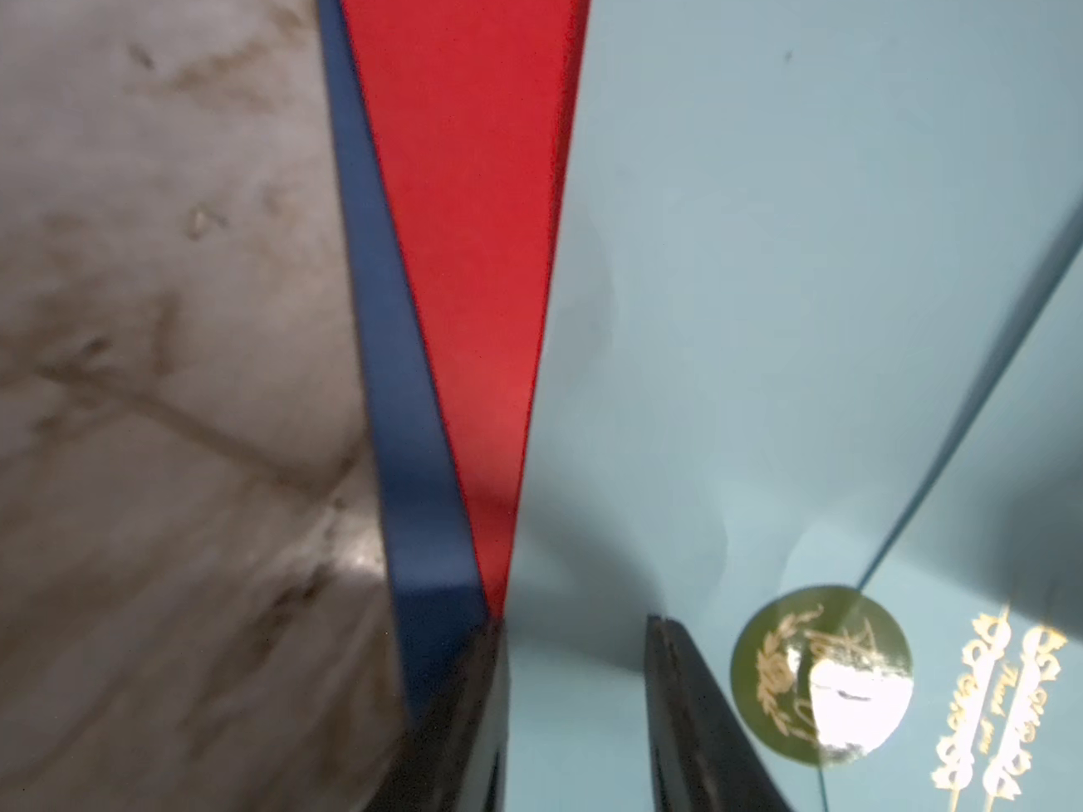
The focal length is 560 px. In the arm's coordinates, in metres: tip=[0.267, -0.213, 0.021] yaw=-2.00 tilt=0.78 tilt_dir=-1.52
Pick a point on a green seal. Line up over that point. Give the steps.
Green seal: at (823, 668)
Where the gripper would land: (579, 646)
Gap right in the picture ≈ 0.030 m
Gap up in the picture ≈ -0.003 m
Picture right, in the arm's axes = (cos(yaw), sin(yaw)) = (cos(-2.00), sin(-2.00)) = (-0.416, -0.909)
Picture up, in the arm's axes = (-sin(yaw), cos(yaw)) = (0.909, -0.416)
Move = gap right · picture right + gap up · picture up = 0.030 · (-0.416, -0.909) + (-0.003) · (0.909, -0.416) = (-0.015, -0.026) m
New position = tip + move = (0.267, -0.213) + (-0.015, -0.026) = (0.252, -0.239) m
Distance to move = √((-0.015)² + (-0.026)²) = 0.030 m
Lined up before the move (within 0.02 m)? 0.030 ≥ 0.02, so no
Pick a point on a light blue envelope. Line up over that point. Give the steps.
Light blue envelope: at (928, 170)
Where the gripper would land: (579, 646)
Gap right in the picture ≈ 0.041 m
Gap up in the picture ≈ 0.075 m
Picture right, in the arm's axes = (cos(yaw), sin(yaw)) = (cos(-2.00), sin(-2.00)) = (-0.416, -0.909)
Picture up, in the arm's axes = (-sin(yaw), cos(yaw)) = (0.909, -0.416)
Move = gap right · picture right + gap up · picture up = 0.041 · (-0.416, -0.909) + 0.075 · (0.909, -0.416) = (0.051, -0.068) m
New position = tip + move = (0.267, -0.213) + (0.051, -0.068) = (0.318, -0.281) m
Distance to move = √(0.051² + (-0.068)²) = 0.085 m
Lined up before the move (within 0.02 m)? 0.085 ≥ 0.02, so no
